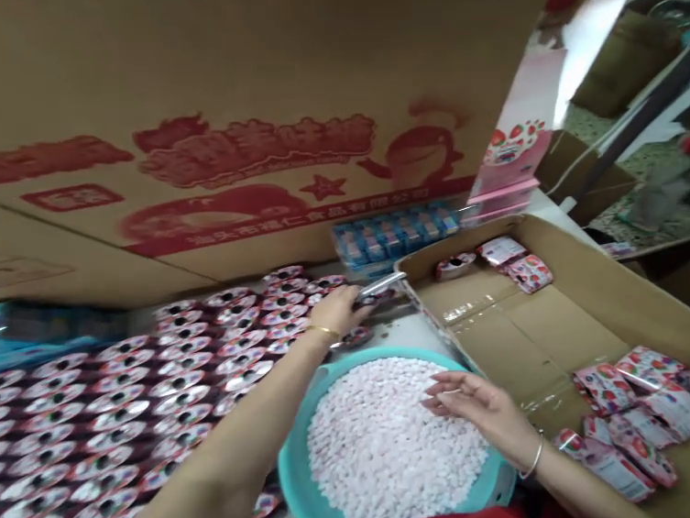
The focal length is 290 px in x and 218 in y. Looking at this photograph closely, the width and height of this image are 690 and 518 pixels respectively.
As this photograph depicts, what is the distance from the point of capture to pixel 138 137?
0.306 meters

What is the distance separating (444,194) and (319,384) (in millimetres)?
459

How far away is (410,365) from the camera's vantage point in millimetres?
451

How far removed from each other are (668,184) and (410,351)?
4.572 feet

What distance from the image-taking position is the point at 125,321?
766mm

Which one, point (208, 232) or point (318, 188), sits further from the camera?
point (208, 232)

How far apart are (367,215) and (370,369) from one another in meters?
0.341

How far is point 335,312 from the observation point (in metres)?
0.446

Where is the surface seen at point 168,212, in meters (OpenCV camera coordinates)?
(-0.218, -0.079, 0.430)

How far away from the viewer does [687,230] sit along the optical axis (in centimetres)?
108.1

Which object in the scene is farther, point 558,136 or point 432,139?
point 558,136

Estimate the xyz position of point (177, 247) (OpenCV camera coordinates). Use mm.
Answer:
(-254, -24, 522)

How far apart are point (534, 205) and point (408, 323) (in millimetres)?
492

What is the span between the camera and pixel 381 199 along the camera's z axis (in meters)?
0.463

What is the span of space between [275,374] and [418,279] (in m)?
0.359

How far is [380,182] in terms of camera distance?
41.3 cm

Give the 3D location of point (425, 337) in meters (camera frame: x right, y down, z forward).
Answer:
(0.158, 0.203, 0.535)

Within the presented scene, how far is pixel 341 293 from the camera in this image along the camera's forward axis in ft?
1.550

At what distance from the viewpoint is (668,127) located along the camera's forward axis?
399mm

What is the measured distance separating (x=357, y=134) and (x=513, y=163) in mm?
369
